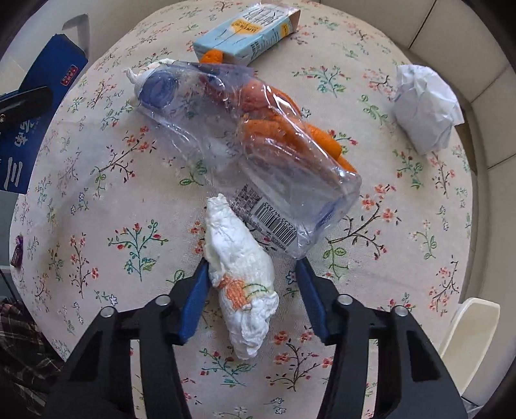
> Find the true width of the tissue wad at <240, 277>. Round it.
Approx. 3cm
